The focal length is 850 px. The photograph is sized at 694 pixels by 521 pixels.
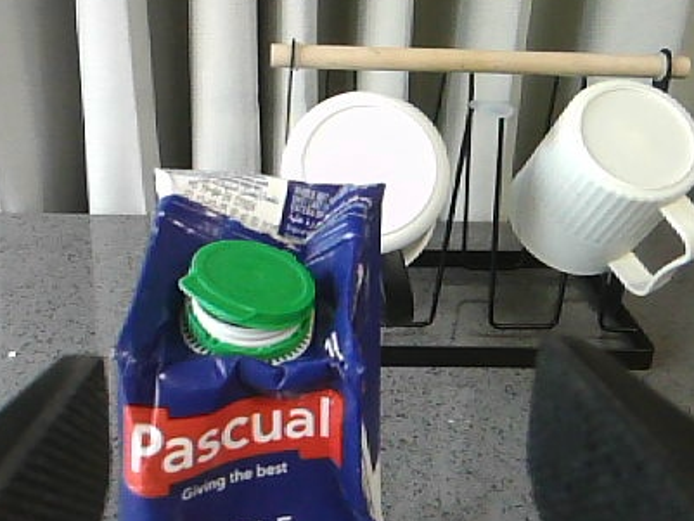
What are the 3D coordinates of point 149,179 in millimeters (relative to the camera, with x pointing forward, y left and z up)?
(658, 154, 63)

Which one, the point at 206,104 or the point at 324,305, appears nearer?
the point at 324,305

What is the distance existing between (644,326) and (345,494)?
417 mm

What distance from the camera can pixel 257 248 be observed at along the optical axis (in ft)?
0.683

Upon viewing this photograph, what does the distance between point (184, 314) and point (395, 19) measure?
0.452 meters

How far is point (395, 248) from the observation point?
1.379 feet

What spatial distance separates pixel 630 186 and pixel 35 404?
38.2 cm

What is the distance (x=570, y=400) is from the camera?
10.3 centimetres

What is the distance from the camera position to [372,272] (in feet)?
0.707

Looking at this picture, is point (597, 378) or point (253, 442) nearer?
point (597, 378)

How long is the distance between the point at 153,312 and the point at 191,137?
507mm

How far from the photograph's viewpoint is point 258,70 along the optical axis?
626mm

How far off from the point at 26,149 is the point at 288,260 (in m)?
0.511

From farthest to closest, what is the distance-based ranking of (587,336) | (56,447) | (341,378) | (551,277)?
(551,277) > (587,336) > (341,378) > (56,447)

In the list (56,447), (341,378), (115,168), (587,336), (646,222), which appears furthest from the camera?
(115,168)

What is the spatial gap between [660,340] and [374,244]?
392 millimetres

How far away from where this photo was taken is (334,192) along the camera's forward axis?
0.236 metres

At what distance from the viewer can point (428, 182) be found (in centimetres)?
41.8

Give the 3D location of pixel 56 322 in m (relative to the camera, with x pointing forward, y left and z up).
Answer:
(0.533, 0.180, -0.038)

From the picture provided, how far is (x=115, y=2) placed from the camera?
59.1 cm

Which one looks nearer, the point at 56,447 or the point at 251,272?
the point at 56,447

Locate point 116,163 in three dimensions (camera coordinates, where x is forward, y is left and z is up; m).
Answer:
(0.650, 0.178, 0.075)

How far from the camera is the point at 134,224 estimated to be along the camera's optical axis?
662 mm
